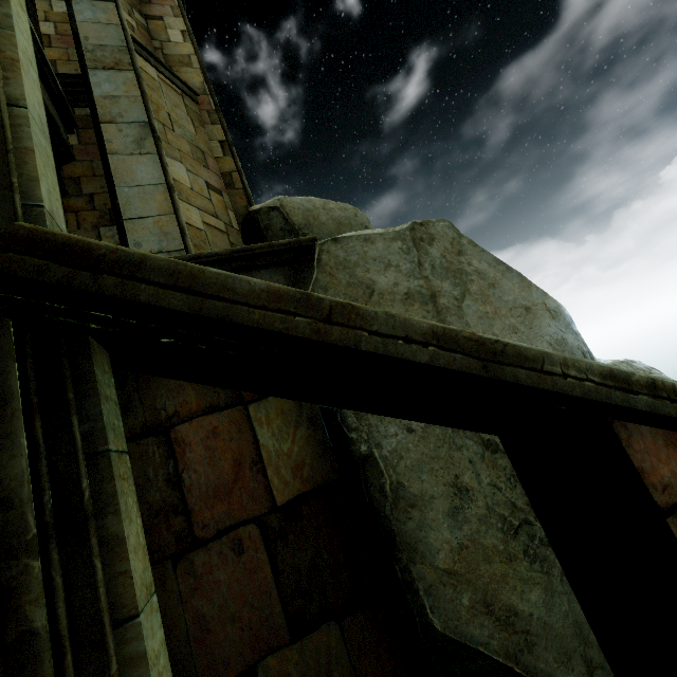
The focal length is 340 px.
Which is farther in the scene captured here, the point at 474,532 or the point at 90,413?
the point at 474,532

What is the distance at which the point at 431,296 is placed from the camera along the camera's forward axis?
405cm

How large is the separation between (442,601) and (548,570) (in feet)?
3.71

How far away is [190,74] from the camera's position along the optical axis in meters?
7.32

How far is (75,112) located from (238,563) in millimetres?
6948

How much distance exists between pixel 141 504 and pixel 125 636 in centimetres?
264

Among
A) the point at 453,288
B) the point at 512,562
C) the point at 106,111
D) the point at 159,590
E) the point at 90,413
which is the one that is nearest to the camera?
the point at 90,413

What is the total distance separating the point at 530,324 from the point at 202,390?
410 centimetres

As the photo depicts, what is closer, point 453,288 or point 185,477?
point 185,477

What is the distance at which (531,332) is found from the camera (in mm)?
4301

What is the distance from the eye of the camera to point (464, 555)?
128 inches

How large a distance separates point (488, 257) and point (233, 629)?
5.10 metres

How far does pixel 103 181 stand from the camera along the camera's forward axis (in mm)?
5094

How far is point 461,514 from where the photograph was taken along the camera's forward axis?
335 cm

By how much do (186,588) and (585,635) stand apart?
12.5 feet

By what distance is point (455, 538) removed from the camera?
3291 mm

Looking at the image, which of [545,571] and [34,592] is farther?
[545,571]

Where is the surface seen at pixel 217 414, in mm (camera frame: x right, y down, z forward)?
(-1339, 836, 3742)

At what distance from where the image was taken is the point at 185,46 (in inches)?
299

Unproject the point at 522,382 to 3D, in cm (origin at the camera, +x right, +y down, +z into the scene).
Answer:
(76, 18, 139)

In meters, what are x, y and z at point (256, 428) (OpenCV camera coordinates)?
(-0.92, 1.01, 3.79)

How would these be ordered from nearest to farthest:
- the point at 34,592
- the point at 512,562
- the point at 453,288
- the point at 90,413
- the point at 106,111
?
the point at 34,592, the point at 90,413, the point at 512,562, the point at 453,288, the point at 106,111

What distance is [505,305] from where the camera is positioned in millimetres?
4363
